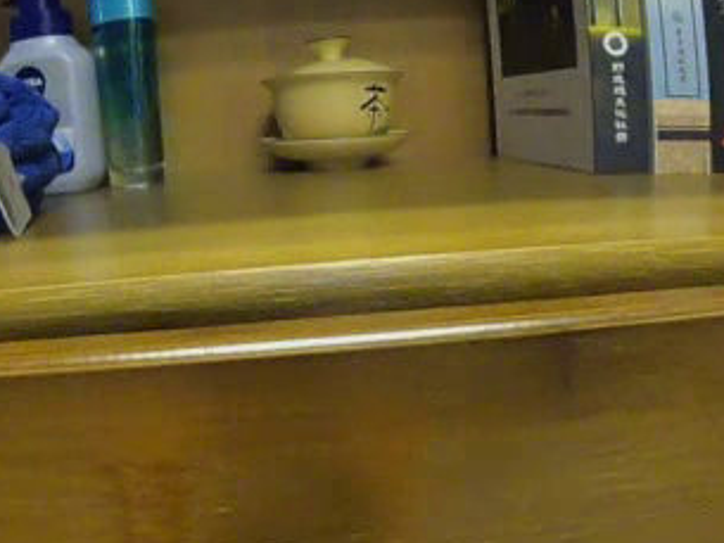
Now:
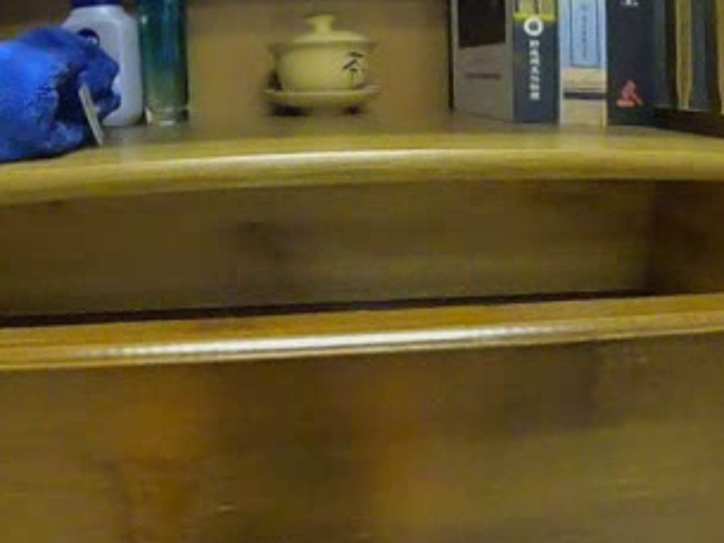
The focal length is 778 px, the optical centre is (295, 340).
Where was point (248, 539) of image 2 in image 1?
moved
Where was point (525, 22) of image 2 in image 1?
[605, 38]
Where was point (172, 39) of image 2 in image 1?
[138, 75]
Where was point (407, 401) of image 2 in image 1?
moved
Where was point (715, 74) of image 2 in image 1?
out of view
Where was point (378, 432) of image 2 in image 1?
moved
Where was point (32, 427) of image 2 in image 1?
moved
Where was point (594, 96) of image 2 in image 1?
[695, 134]
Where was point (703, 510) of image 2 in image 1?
moved
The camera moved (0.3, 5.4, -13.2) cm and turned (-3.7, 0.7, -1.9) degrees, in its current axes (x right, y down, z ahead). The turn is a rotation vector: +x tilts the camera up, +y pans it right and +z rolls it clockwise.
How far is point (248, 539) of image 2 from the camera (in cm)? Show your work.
Same point in image 1: it moved, so can't triangulate
Depth by eye ~ 14.4 cm
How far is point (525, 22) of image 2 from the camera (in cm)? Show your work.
Same point in image 1: (605, 38)
Lens distortion: too large to triangulate
Depth by eye ~ 45.1 cm
